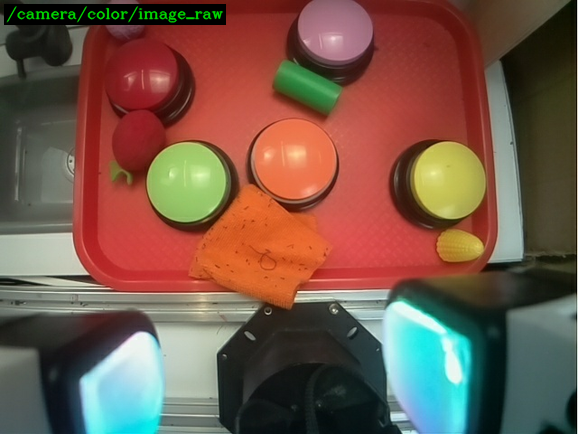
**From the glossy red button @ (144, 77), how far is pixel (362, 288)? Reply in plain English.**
Roughly 27.4 cm in a straight line.

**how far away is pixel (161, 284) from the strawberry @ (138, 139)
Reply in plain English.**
About 13.0 cm.

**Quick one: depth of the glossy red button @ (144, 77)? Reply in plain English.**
About 25.6 cm from the camera.

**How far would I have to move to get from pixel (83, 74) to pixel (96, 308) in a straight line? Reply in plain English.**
About 23.0 cm, straight-line.

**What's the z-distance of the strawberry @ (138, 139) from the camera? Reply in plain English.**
Its depth is about 24.9 cm.

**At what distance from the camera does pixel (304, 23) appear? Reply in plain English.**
26.6 cm or so.

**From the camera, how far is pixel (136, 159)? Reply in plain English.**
Depth: 25.5 cm.

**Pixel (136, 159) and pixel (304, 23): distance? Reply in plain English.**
19.5 cm

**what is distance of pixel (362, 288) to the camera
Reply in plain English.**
27.5 cm from the camera.

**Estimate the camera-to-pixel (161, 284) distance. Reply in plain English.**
About 27.3 cm.

